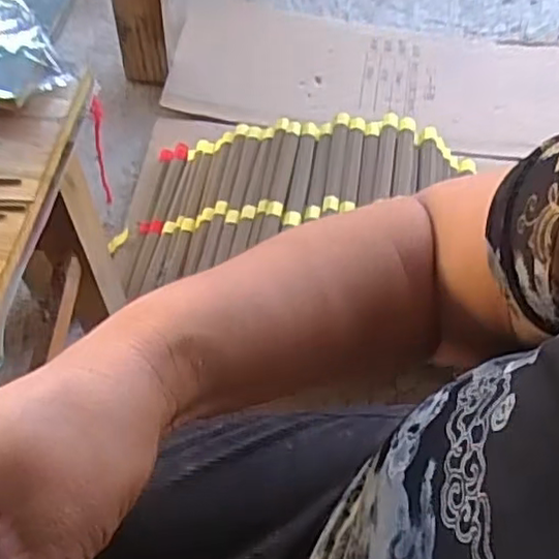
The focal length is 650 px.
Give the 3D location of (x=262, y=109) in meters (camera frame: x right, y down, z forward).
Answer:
(-0.030, -0.278, 1.164)

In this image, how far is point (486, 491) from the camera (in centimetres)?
20.0

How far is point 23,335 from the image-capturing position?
914 mm

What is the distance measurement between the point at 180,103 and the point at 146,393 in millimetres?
1003

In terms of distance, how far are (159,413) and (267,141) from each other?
791 millimetres

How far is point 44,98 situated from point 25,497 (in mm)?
440

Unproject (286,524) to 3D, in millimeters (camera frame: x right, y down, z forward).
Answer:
(4, 151, 377)

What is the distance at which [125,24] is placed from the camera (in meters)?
1.148

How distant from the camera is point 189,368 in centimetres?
22.3

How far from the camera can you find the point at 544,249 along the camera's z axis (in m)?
0.245

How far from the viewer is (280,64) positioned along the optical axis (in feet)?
3.979

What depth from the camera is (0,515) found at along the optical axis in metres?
0.168

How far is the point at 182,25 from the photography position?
1231 millimetres

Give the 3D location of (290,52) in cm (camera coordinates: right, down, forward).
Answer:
(1.8, -39.0, 123.4)

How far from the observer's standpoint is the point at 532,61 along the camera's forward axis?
49.95 inches
